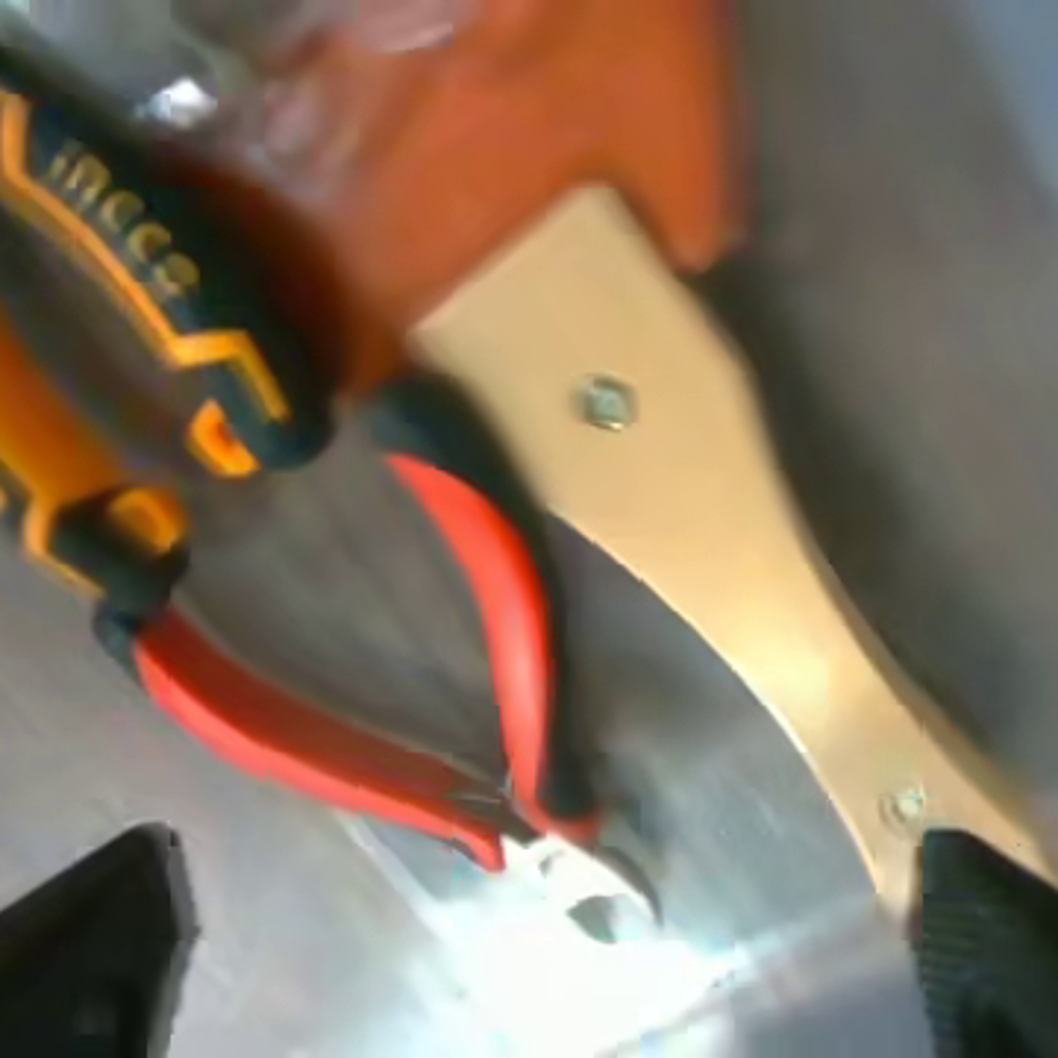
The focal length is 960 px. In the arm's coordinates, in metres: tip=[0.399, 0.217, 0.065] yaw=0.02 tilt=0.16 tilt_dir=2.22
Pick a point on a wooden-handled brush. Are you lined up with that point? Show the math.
Wooden-handled brush: at (739, 592)
Where the gripper would land: (580, 604)
Gap right in the image: about 0.024 m
Gap up in the image: about 0.012 m
Image right, in the arm's axes = (cos(yaw), sin(yaw)) = (cos(0.02), sin(0.02)) = (1.000, 0.020)
Image up, in the arm's axes = (-sin(yaw), cos(yaw)) = (-0.020, 1.000)
Move = gap right * image right + gap up * image up = 0.024 * (1.000, 0.020) + 0.012 * (-0.020, 1.000) = (0.024, 0.012) m
Goal = tip + move = (0.399, 0.217) + (0.024, 0.012) = (0.423, 0.229) m
Length of the move = sqrt(0.024^2 + 0.012^2) = 0.027 m
Lined up (within 0.02 m)? 0.027 >= 0.02, so no
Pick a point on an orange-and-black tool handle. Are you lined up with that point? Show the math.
Orange-and-black tool handle: at (113, 239)
Where the gripper would land: (580, 604)
Gap right in the image: about -0.061 m
Gap up in the image: about 0.060 m
Image right, in the arm's axes = (cos(yaw), sin(yaw)) = (cos(0.02), sin(0.02)) = (1.000, 0.020)
Image up, in the arm's axes = (-sin(yaw), cos(yaw)) = (-0.020, 1.000)
Move = gap right * image right + gap up * image up = -0.061 * (1.000, 0.020) + 0.060 * (-0.020, 1.000) = (-0.062, 0.059) m
Goal = tip + move = (0.399, 0.217) + (-0.062, 0.059) = (0.337, 0.276) m
Length of the move = sqrt((-0.062)^2 + 0.059^2) = 0.086 m
Lined up (within 0.02 m)? 0.086 >= 0.02, so no
